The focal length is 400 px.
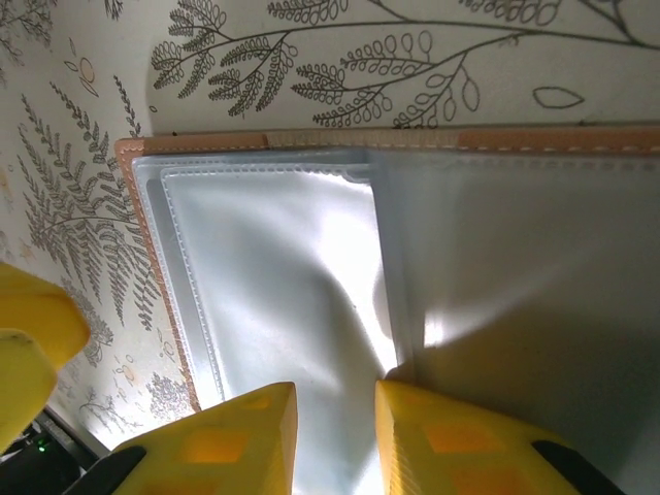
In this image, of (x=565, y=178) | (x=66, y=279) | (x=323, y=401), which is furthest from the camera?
(x=66, y=279)

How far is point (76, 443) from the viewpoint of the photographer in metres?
0.329

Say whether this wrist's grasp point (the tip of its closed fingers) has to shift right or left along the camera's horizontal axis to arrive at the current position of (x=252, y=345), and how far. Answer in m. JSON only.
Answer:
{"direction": "left", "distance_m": 0.025}

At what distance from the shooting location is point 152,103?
113mm

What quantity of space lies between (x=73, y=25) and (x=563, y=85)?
5.38 inches

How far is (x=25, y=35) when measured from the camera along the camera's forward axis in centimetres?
14.0

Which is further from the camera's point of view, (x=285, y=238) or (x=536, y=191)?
(x=285, y=238)

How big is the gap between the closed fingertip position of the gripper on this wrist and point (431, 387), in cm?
2.2

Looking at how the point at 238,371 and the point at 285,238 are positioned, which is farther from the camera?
the point at 238,371

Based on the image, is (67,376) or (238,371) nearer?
(238,371)

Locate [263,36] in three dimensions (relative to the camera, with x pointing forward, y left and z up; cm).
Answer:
(8.4, 1.5, 4.4)

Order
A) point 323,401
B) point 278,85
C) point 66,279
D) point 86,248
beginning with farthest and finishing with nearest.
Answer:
1. point 66,279
2. point 86,248
3. point 323,401
4. point 278,85

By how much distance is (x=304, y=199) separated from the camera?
0.086 meters

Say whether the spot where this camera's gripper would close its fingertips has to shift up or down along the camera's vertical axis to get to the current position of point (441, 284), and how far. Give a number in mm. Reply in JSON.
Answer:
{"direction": "up", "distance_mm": 29}

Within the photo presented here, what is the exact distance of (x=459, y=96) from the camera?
6.6 cm

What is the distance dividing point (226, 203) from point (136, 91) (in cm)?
4.7

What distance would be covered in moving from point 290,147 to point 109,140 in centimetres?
8.0

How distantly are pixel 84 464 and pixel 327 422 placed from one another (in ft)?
1.034

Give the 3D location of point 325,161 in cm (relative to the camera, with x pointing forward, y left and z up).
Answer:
(8.1, 0.2, 1.7)

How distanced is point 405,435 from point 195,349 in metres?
0.099

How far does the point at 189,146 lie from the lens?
0.108 metres

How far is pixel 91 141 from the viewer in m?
0.141

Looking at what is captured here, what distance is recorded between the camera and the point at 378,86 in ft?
0.240

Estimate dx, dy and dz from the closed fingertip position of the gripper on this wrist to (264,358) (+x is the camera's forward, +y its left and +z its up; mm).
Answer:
(25, 21, 3)

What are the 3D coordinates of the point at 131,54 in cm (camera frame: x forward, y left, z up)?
(11.0, 5.6, 5.3)

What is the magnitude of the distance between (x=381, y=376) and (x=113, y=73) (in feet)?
0.376

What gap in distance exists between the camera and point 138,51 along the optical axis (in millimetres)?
108
